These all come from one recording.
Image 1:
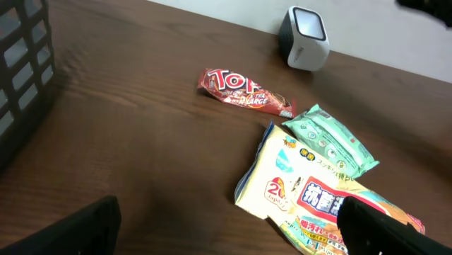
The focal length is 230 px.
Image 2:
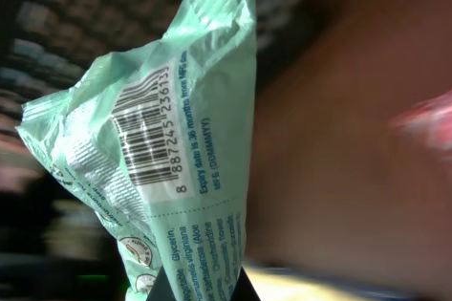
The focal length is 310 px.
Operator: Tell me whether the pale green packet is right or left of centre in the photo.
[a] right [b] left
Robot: b
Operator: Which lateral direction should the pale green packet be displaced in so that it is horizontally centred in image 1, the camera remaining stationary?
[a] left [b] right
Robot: a
